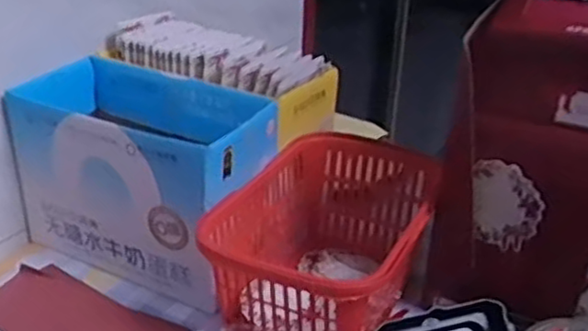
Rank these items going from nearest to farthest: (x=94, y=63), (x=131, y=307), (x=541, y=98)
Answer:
(x=541, y=98)
(x=131, y=307)
(x=94, y=63)

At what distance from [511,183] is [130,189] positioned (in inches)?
11.91

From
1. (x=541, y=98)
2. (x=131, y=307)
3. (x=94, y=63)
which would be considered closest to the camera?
(x=541, y=98)

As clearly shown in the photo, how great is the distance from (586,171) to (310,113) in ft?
0.849

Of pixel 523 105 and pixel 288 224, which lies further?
pixel 288 224

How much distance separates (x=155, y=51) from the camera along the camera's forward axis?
678 mm

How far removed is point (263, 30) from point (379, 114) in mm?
1283

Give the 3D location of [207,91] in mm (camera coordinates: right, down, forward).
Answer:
(-80, -68, 642)

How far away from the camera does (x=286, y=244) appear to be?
0.657m

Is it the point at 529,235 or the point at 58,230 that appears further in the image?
the point at 58,230

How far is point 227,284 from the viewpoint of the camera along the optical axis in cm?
51.4

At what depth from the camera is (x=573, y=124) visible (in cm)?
50.1

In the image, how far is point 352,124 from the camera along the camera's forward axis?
1.128 metres

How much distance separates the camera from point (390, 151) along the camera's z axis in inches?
25.52

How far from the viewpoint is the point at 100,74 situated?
2.283 feet

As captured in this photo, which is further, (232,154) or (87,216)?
(87,216)

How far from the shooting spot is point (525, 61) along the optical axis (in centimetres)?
49.6

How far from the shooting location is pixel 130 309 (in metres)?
0.589

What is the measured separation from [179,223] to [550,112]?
29.8 cm

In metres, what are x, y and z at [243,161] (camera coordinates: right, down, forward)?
(-0.041, -0.003, 0.564)

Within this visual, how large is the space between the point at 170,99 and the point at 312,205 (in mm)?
169

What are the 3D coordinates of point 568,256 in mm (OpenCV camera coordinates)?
(206, 69, 525)

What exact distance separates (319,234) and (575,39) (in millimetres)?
307
